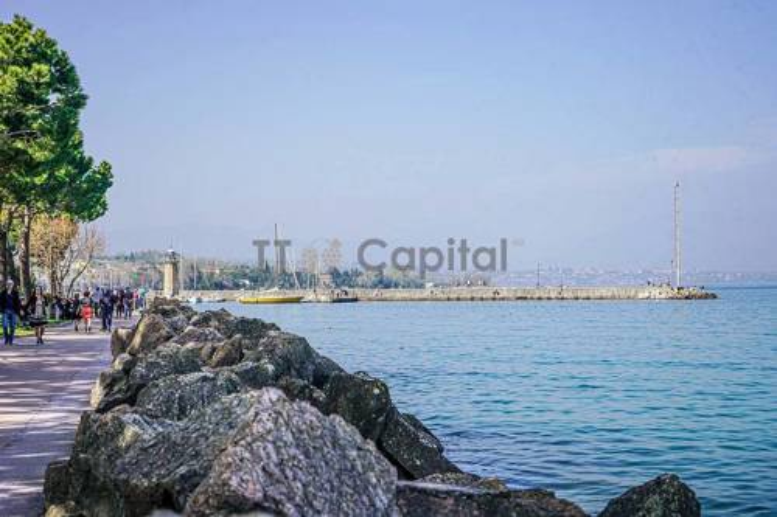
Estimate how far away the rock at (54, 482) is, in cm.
780.9
